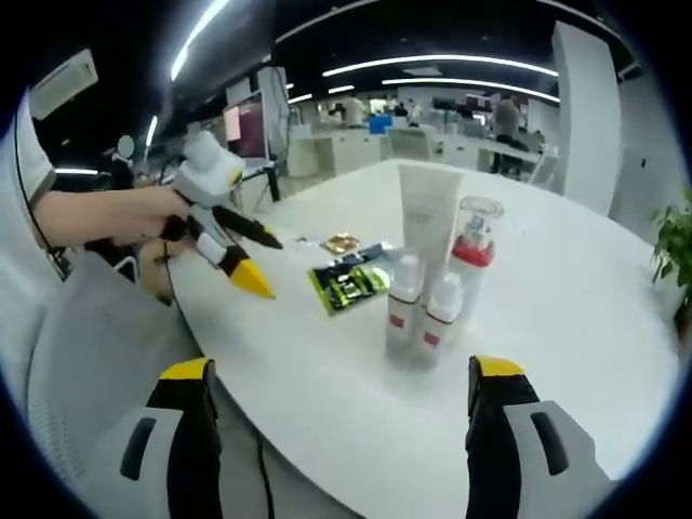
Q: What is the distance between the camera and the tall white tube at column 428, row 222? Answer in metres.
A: 0.204
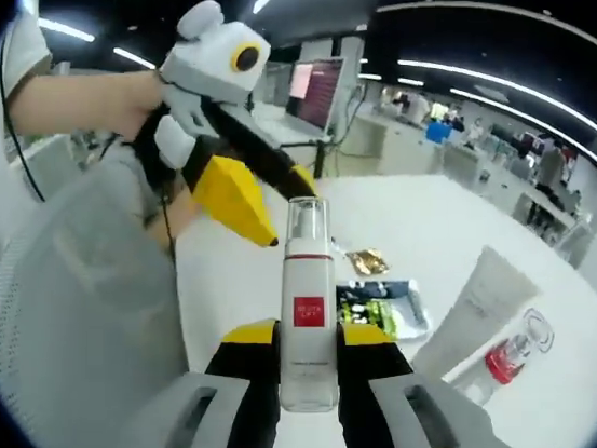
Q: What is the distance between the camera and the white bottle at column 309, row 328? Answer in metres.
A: 0.099
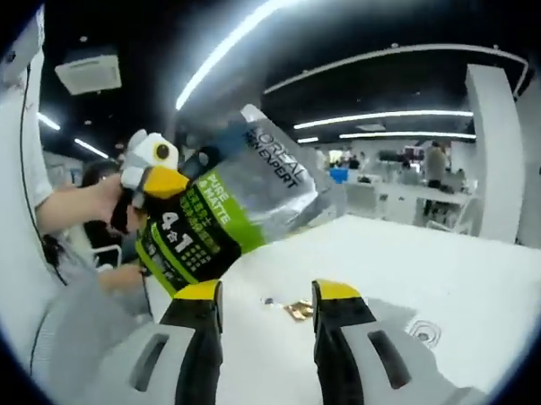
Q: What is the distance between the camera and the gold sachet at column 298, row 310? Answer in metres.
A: 0.391
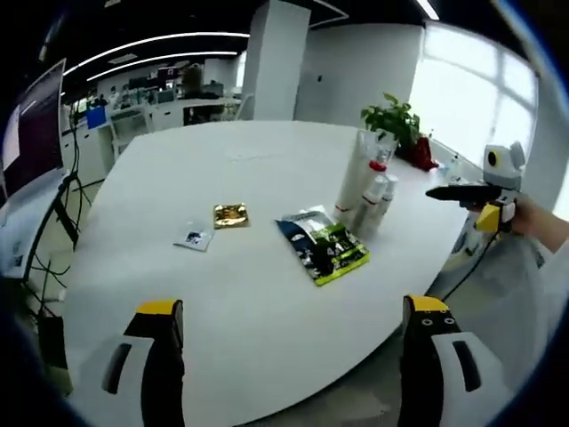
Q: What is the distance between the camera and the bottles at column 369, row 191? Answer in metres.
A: 0.298
